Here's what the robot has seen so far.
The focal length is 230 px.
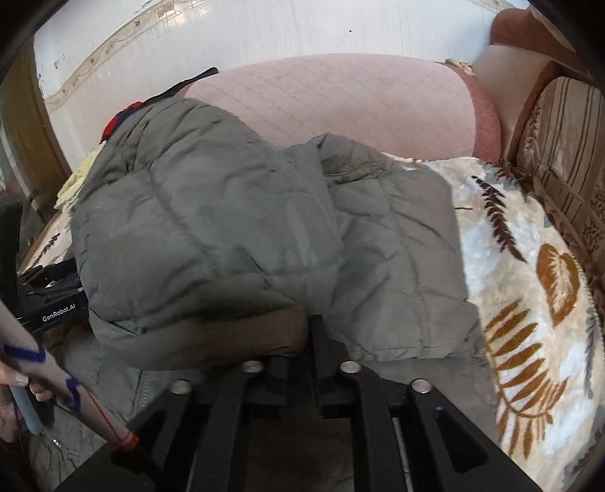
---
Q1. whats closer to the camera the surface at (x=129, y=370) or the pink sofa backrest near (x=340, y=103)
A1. That would be the surface at (x=129, y=370).

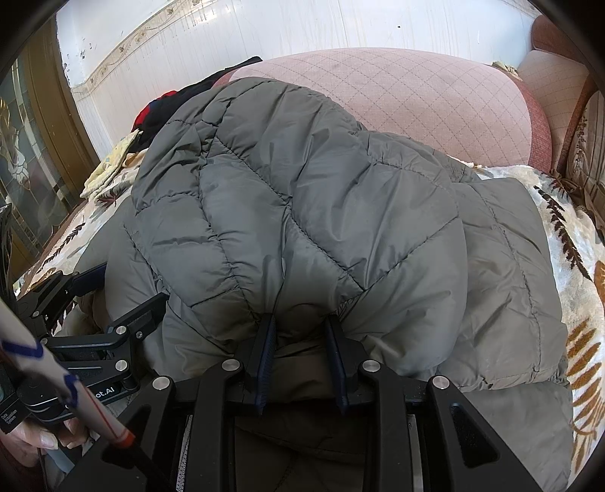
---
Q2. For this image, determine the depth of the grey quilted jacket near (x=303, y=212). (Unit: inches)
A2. Somewhere near 4.4 inches.

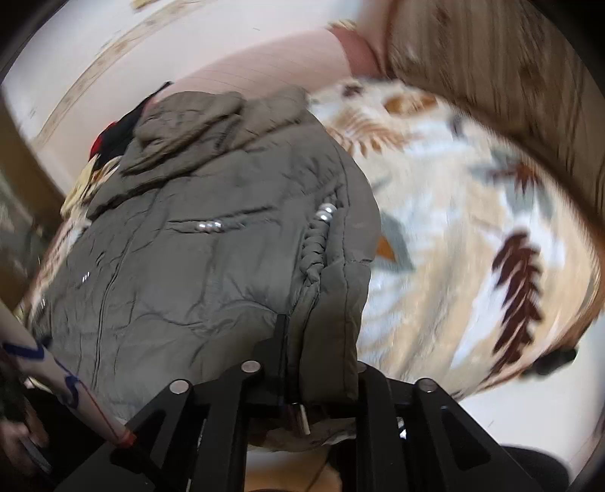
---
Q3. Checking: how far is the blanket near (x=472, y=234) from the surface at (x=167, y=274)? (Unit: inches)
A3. My estimate is 9.8 inches.

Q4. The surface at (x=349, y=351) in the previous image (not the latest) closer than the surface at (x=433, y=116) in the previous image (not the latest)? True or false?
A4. True.

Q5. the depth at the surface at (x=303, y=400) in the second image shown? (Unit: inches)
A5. Approximately 3.7 inches.

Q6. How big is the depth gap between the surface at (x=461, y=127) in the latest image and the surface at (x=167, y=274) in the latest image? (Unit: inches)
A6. 3.1 inches more distance.

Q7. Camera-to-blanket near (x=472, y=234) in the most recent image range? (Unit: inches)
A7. Estimated at 5.6 inches.

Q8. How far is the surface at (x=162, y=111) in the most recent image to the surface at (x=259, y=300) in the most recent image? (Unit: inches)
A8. It's about 17.6 inches.

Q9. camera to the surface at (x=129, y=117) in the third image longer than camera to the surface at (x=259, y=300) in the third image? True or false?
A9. True.

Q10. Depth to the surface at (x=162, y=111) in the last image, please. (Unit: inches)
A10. The depth is 13.0 inches.

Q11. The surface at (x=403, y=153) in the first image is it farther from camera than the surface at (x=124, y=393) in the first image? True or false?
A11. True.

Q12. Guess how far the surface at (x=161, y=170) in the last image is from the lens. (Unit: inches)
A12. It's roughly 11.9 inches from the lens.

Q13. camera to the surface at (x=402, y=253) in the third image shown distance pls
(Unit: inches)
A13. 6.2 inches or so.

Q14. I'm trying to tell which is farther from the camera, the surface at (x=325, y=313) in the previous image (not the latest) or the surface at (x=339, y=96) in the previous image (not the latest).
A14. The surface at (x=339, y=96) in the previous image (not the latest) is the farther one.

